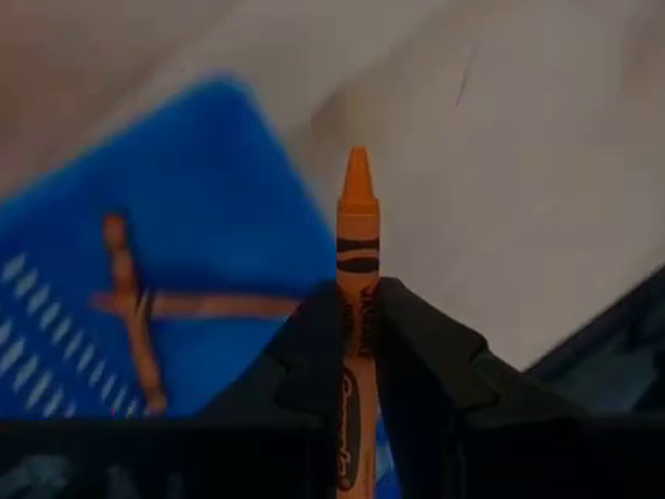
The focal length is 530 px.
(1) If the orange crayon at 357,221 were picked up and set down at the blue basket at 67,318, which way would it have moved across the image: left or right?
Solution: Left.
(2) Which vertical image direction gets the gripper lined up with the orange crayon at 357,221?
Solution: Up.
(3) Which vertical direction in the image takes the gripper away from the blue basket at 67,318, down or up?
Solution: Up.
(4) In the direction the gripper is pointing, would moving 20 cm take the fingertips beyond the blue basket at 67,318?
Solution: Yes.
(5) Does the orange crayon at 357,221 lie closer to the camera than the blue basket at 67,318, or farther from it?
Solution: Closer.
